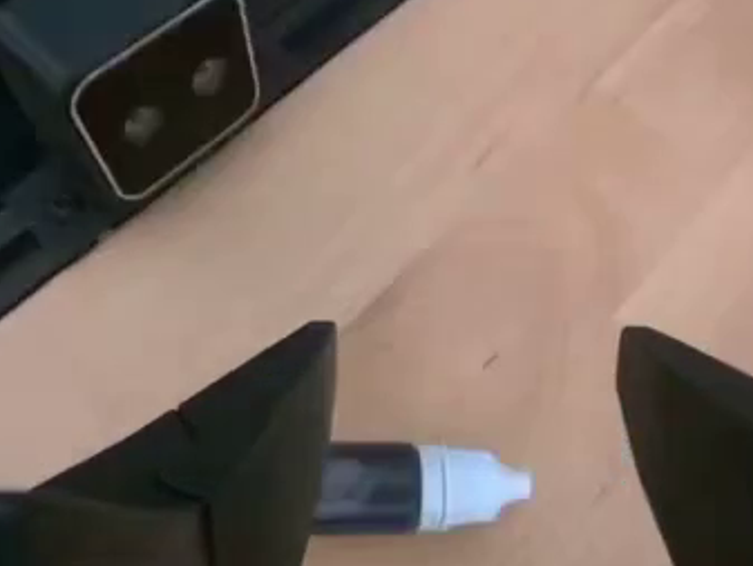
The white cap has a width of 1.4 cm.
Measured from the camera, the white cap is 14.7 cm away.
